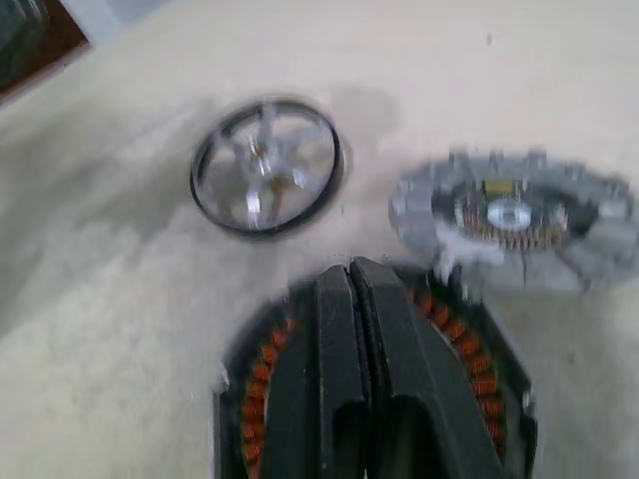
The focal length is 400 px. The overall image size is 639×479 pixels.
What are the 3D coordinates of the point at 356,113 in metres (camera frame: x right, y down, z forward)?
(0.028, -0.082, 0.256)

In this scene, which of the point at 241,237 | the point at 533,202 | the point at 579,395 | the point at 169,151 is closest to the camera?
the point at 579,395

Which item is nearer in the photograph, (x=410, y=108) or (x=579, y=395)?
(x=579, y=395)

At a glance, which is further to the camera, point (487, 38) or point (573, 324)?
point (487, 38)

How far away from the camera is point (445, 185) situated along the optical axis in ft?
0.589

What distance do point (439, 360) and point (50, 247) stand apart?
299mm

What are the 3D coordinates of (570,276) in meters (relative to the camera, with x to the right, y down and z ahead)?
(0.085, 0.012, 0.130)

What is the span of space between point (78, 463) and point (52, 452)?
19 millimetres

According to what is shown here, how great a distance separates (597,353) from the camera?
0.128 m

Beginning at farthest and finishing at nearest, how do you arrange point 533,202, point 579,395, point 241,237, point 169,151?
1. point 169,151
2. point 241,237
3. point 533,202
4. point 579,395

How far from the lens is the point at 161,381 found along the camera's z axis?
176 mm

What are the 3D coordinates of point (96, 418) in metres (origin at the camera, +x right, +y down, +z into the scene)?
(-0.098, 0.081, 0.175)

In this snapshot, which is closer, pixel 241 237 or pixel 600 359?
pixel 600 359

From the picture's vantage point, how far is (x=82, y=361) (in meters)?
0.200

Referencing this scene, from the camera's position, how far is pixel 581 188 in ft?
0.503

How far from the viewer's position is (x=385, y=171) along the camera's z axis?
0.707 ft

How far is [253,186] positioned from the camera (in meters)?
0.218

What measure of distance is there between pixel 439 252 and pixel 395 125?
120mm

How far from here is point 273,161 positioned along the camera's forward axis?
0.219m

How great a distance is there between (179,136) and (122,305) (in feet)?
0.490

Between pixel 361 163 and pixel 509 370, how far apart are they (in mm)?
141

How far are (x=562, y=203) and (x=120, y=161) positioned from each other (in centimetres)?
30.6

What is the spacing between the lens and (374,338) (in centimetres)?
6.7
